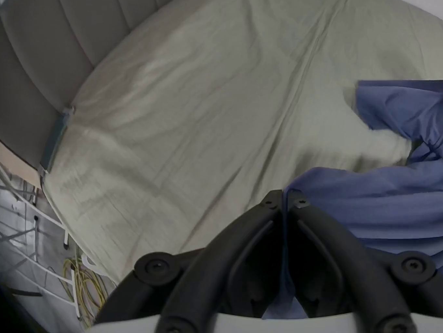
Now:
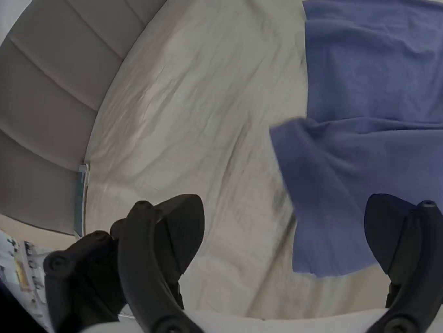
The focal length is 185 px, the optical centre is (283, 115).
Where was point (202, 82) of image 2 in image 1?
[194, 72]
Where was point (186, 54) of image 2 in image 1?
[188, 47]
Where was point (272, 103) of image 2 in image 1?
[240, 100]
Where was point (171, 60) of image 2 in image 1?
[174, 47]
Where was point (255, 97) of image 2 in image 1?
[229, 93]
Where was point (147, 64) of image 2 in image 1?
[152, 43]
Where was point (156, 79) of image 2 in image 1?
[157, 58]
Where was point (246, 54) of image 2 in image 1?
[233, 62]
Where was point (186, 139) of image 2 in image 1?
[170, 109]
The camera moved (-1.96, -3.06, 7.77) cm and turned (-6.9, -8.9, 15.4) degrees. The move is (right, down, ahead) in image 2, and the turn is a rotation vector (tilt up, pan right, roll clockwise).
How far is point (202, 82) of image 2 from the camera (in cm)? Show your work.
In image 1: (194, 72)
Lens distortion: too large to triangulate
Depth by eye ≈ 25.2 cm
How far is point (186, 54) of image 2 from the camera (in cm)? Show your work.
In image 1: (188, 47)
Lens distortion: too large to triangulate
Depth by eye ≈ 29.3 cm
